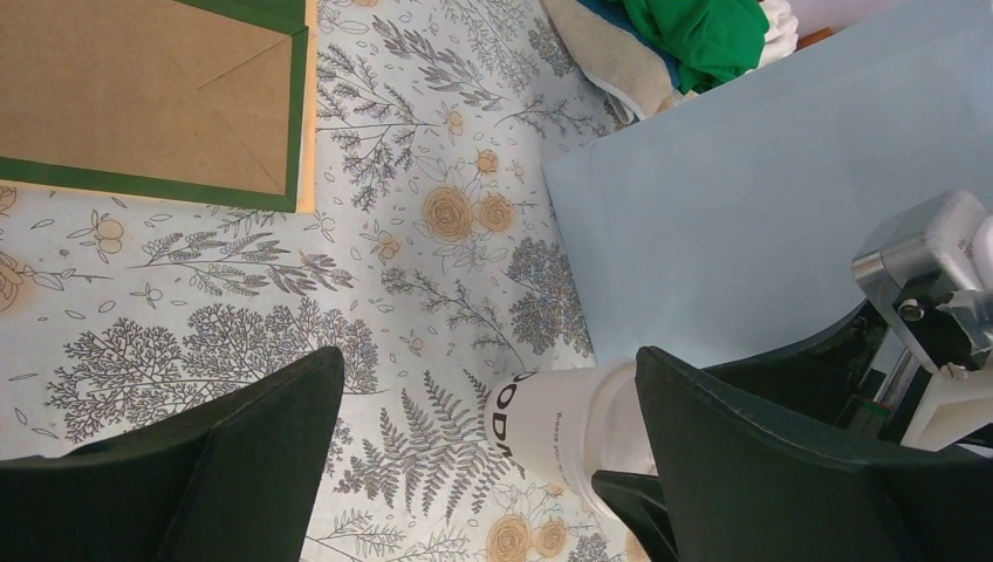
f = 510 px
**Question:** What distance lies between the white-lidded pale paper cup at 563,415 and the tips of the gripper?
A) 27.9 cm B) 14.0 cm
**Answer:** B) 14.0 cm

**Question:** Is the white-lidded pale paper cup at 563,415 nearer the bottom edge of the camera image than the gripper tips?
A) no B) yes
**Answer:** B) yes

